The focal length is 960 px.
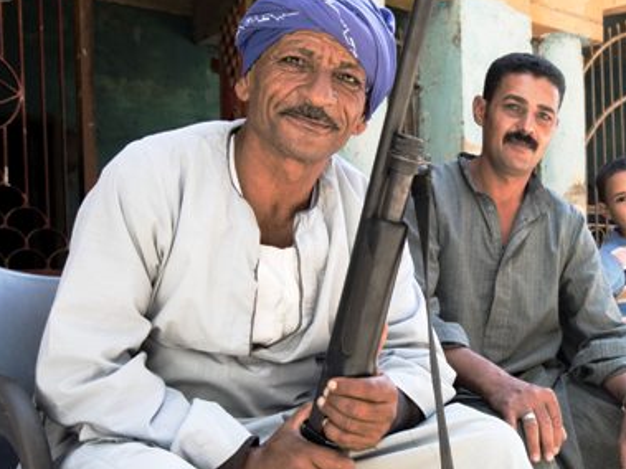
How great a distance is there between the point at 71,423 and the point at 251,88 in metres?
0.72

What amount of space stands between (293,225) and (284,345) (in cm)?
24

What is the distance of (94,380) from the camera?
65.1 inches

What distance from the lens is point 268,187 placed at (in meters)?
1.90

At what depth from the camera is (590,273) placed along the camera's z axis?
2448mm

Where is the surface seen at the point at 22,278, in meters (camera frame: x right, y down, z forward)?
(-0.58, 0.10, 2.09)

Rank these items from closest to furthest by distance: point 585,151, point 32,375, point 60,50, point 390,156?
1. point 390,156
2. point 32,375
3. point 60,50
4. point 585,151

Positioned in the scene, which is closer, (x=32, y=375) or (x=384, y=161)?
(x=384, y=161)

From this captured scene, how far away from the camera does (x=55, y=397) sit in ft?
5.41

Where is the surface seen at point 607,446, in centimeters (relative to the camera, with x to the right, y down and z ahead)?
(70, 51, 219)

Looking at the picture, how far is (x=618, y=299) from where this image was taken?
3166 mm

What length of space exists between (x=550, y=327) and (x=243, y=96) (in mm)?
986

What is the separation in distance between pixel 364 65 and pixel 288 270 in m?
0.43

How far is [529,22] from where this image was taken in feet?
17.2

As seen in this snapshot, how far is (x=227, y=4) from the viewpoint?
276 inches

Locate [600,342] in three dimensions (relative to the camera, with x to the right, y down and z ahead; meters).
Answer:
(0.73, 0.27, 2.33)

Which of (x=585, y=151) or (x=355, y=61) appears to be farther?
(x=585, y=151)

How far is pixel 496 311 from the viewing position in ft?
7.84

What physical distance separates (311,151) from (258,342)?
0.38 m

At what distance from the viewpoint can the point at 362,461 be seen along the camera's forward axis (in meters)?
1.65

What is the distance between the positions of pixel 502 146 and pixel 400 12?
302cm

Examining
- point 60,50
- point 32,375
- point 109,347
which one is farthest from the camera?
point 60,50
